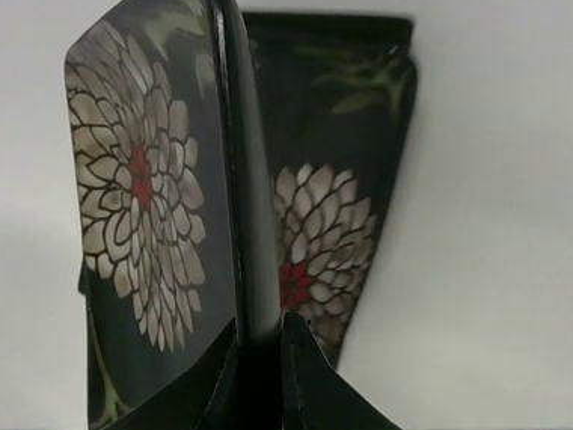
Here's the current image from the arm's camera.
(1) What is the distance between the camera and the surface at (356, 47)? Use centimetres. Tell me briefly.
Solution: 31.4 cm or so.
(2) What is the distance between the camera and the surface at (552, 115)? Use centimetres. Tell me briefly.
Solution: 28.8 cm from the camera.
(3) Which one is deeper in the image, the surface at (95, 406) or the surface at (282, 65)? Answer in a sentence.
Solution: The surface at (282, 65), it's more distant.
